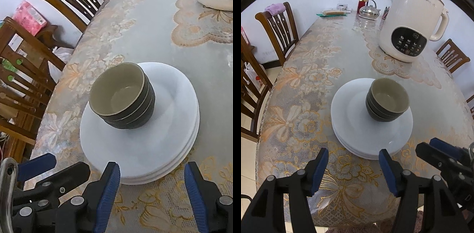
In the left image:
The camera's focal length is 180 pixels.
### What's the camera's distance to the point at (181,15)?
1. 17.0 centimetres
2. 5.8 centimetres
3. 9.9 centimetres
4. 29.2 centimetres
4. 29.2 centimetres

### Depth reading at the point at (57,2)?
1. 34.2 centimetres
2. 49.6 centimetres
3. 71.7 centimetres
3. 71.7 centimetres

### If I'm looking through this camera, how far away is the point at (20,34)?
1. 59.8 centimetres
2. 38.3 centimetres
1. 59.8 centimetres

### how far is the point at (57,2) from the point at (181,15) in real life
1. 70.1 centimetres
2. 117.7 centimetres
1. 70.1 centimetres

